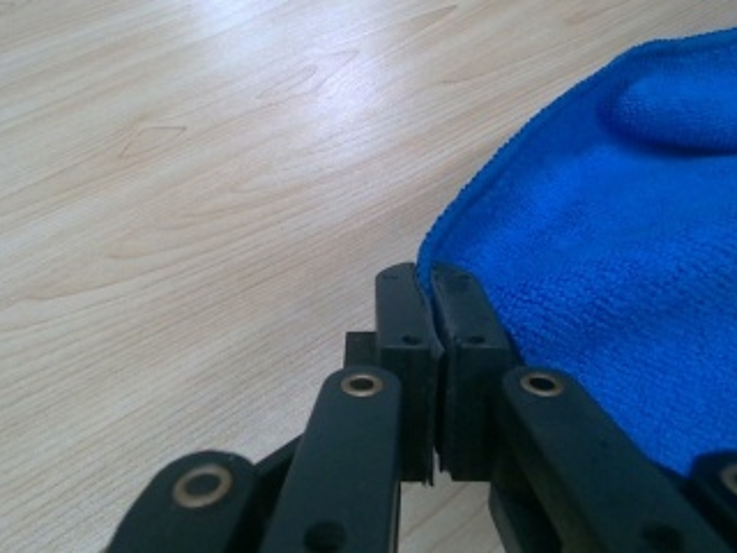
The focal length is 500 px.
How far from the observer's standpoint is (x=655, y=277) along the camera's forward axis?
0.406 ft

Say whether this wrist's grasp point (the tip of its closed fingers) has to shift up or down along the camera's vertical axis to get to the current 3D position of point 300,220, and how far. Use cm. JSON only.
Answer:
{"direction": "up", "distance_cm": 3.0}

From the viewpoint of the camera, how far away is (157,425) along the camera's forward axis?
0.499 ft

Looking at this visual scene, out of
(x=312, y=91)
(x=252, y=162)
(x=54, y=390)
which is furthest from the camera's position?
(x=312, y=91)

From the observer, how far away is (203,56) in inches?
10.34

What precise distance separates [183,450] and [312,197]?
0.106 metres

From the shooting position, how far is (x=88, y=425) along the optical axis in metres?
0.152

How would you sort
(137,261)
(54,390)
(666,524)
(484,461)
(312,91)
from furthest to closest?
1. (312,91)
2. (137,261)
3. (54,390)
4. (484,461)
5. (666,524)

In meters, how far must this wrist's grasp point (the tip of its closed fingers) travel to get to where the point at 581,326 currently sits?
0.044

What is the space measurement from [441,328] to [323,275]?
0.321ft

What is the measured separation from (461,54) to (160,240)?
178 millimetres

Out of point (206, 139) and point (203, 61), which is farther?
point (203, 61)

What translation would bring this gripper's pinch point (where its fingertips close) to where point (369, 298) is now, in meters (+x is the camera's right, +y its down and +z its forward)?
(-0.010, 0.000, 0.063)

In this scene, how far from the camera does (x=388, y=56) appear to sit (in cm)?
26.0

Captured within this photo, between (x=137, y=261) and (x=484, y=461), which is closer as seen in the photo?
(x=484, y=461)

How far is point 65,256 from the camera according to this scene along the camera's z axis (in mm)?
189

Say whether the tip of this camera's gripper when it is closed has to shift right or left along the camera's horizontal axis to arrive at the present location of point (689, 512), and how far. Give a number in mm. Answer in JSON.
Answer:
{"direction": "right", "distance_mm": 21}

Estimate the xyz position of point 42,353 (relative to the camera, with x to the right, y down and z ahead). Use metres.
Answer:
(-0.109, 0.026, 0.166)

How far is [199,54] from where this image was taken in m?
0.264

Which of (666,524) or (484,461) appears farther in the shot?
(484,461)

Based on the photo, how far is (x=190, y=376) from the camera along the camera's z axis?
0.161m

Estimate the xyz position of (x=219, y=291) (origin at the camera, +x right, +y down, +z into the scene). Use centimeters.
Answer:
(-5.3, 0.5, 17.9)

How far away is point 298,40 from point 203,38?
5.2 cm

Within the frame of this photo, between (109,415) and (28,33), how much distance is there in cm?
24.5

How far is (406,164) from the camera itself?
0.700 ft

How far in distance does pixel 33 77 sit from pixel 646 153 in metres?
0.289

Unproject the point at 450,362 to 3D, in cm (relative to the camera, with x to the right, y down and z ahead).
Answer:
(1.3, 1.4, 8.1)
